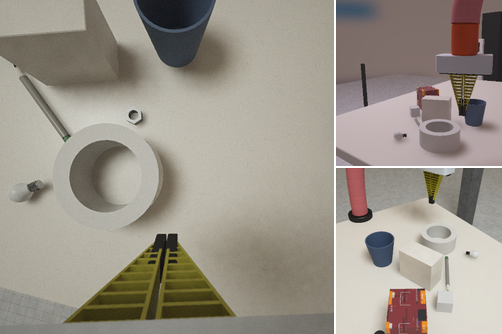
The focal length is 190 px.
<question>Compute the depth of the cup at (175, 16) in camera coordinates.
[A] 12.0 cm [B] 23.4 cm</question>
<answer>[B] 23.4 cm</answer>
<question>Quick one: the pen at (43, 105) nearer the lens than the box at (50, 38)?
[A] No [B] Yes</question>
<answer>[A] No</answer>
<question>Would you say point (39, 70) is behind point (73, 40), depth-wise, from the camera's view?
[A] Yes [B] No</question>
<answer>[A] Yes</answer>
<question>Point (72, 142) nearer to the lens than the bulb at (24, 190)?
[A] No [B] Yes</question>
<answer>[B] Yes</answer>
